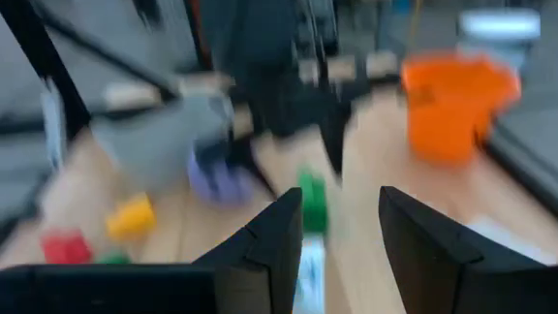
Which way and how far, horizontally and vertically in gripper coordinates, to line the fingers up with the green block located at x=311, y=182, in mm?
left 8 / down 152
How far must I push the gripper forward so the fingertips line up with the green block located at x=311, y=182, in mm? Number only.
305
